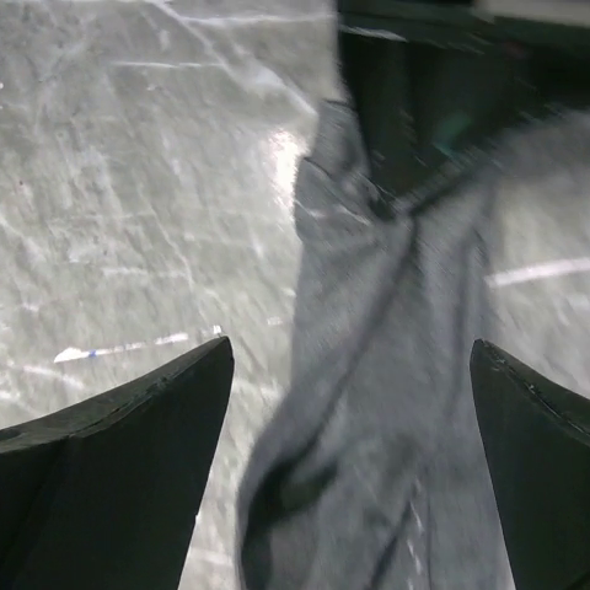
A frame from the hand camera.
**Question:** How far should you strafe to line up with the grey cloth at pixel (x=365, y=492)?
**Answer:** 0.5 cm to the right.

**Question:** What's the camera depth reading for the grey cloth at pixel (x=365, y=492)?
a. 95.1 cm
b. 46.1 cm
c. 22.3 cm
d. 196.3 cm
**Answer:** c

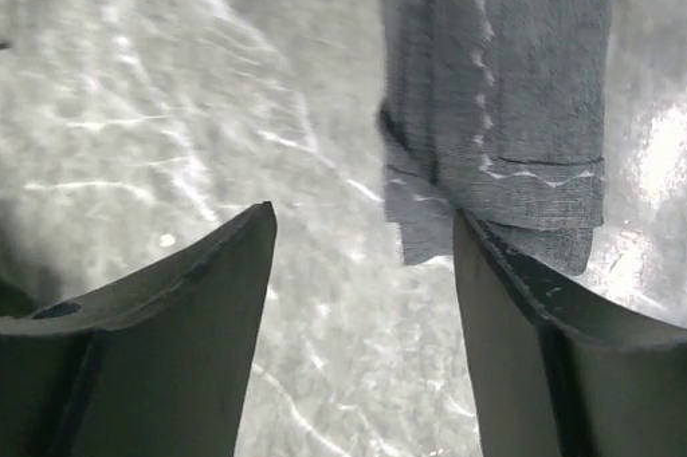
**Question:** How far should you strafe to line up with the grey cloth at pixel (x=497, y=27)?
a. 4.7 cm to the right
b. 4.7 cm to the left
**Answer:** a

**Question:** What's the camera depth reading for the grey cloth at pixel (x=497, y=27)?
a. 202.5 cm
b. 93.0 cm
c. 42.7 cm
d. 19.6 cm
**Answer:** d

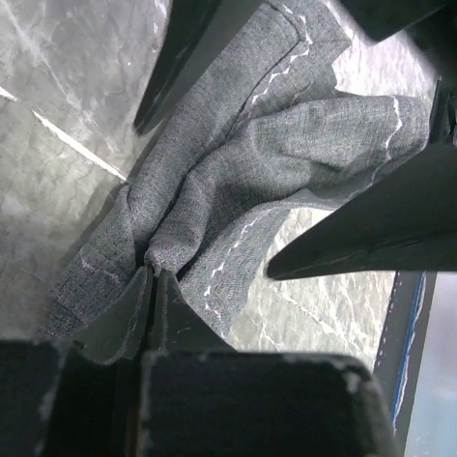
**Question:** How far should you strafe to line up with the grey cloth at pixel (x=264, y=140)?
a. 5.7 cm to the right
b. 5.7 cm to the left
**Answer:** a

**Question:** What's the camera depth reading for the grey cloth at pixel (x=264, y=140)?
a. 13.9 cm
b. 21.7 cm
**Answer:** b

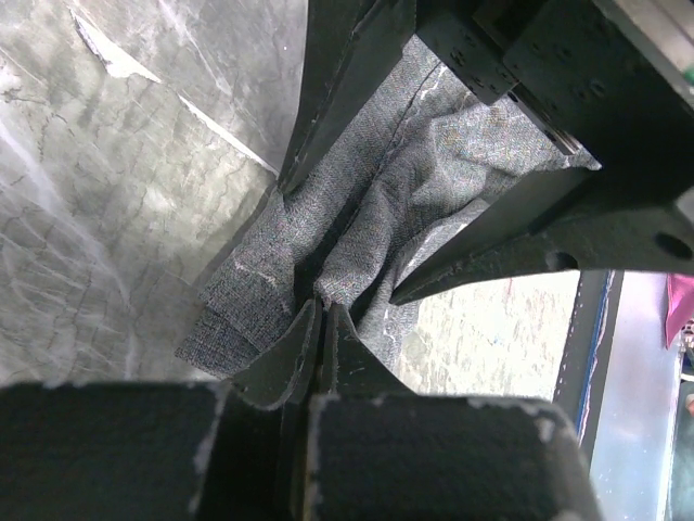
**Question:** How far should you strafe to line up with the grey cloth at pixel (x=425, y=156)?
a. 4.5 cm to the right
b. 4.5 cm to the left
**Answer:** a

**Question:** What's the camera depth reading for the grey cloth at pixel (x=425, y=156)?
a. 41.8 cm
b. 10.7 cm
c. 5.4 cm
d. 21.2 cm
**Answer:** d

